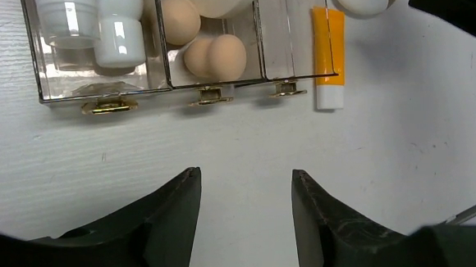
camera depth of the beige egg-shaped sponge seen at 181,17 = 24.0 cm
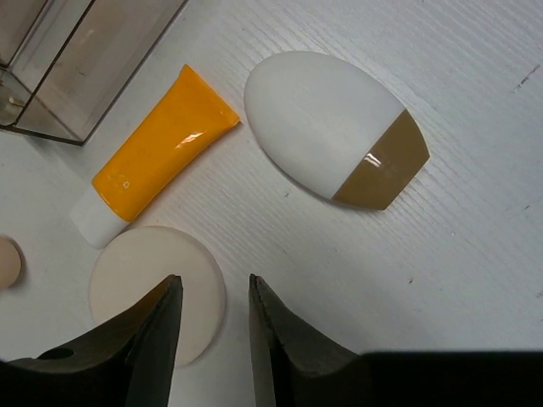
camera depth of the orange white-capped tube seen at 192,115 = 21.6 cm
